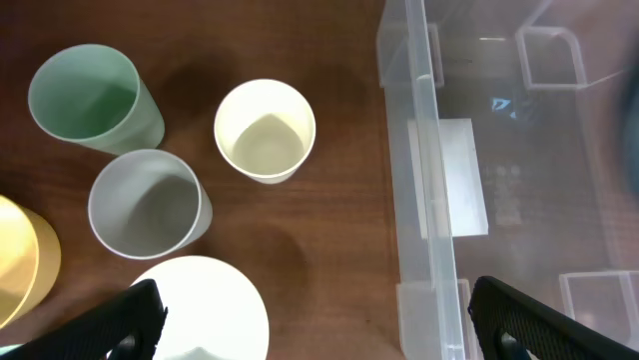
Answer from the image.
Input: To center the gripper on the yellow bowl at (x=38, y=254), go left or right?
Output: Pretty sure it's left.
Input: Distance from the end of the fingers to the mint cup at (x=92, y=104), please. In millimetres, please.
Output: That's about 298 millimeters.
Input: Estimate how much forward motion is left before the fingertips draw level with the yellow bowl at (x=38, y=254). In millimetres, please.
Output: Roughly 124 millimeters ahead of the tips.
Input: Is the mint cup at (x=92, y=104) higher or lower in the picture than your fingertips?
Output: In the picture, the mint cup at (x=92, y=104) appears higher than the fingertips.
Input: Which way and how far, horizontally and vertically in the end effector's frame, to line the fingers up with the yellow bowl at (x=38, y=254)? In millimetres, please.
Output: Move the gripper 215 millimeters left and 86 millimeters down.
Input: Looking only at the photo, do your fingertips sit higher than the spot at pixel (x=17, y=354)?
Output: Yes.
